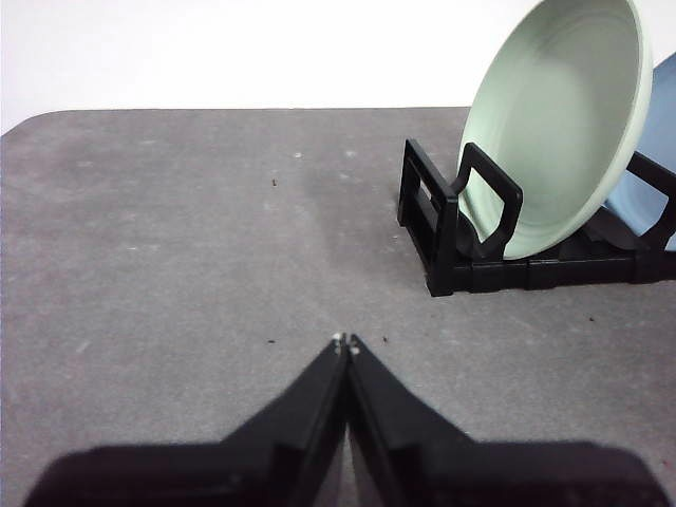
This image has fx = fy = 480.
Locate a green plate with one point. <555, 127>
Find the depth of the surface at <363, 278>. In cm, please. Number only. 35.9
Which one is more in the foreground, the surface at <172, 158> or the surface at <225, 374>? surface at <225, 374>
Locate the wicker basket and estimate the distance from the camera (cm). not visible
